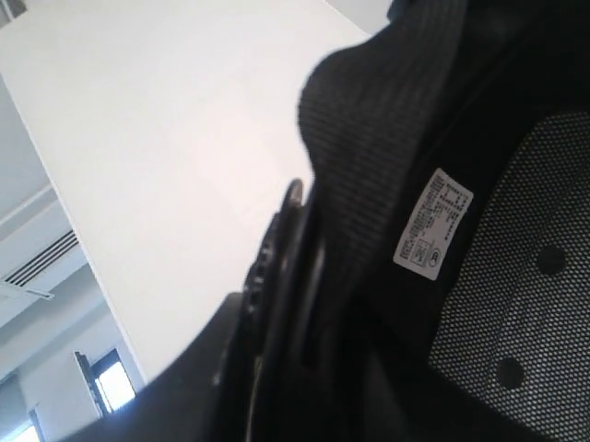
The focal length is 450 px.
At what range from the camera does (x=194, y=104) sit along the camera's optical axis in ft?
3.686

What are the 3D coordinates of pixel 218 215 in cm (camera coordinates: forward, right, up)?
(101.1, -16.8, -3.1)

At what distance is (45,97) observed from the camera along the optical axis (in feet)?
4.249

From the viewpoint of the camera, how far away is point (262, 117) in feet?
3.450

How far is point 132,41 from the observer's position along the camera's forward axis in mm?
1251

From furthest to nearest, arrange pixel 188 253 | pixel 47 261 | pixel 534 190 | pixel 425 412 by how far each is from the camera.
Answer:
pixel 47 261 → pixel 188 253 → pixel 534 190 → pixel 425 412

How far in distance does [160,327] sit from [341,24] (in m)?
0.791

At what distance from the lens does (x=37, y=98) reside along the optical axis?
1305 mm

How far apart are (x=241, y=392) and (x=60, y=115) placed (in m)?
1.348

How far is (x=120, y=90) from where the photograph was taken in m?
1.208

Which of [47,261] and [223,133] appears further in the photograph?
[47,261]

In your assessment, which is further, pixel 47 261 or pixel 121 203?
pixel 47 261

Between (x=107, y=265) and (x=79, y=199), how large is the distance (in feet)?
0.681

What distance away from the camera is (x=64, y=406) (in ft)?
8.688

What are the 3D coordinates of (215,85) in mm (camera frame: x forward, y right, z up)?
(1123, -193, 288)

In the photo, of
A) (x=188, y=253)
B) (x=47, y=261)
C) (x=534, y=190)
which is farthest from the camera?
(x=47, y=261)

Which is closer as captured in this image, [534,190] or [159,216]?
[534,190]

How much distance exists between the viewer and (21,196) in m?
2.008

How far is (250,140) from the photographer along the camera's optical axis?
104.3 cm

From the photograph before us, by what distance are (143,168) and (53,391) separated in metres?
2.250

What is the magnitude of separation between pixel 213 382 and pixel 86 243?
1124 mm

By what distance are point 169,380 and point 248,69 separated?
3.595 feet

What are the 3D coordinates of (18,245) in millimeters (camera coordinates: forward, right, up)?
(2202, -1318, -209)
